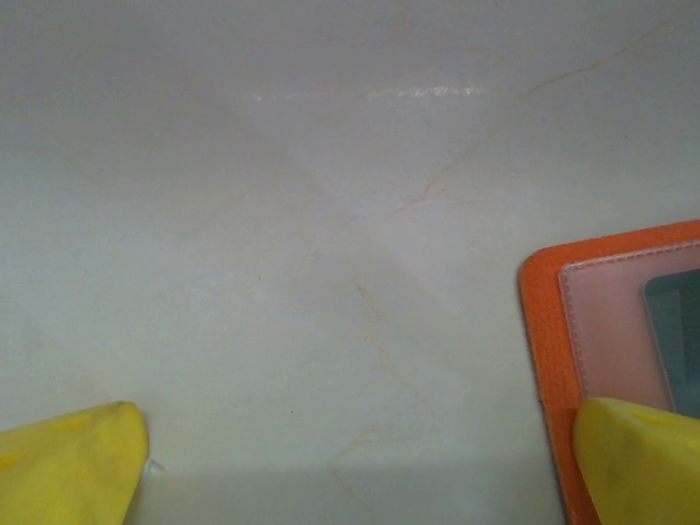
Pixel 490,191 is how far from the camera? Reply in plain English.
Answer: Close to 0.103m.
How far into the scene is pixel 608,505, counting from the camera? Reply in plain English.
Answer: I'd estimate 0.081m.
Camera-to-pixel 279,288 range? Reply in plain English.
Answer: Depth: 0.099m.
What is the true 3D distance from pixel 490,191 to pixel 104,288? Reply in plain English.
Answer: 0.093m
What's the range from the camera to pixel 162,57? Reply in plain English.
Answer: Somewhere near 0.104m.
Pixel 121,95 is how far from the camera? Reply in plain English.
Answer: 0.103m from the camera.
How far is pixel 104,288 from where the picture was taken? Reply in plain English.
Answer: Around 0.098m.
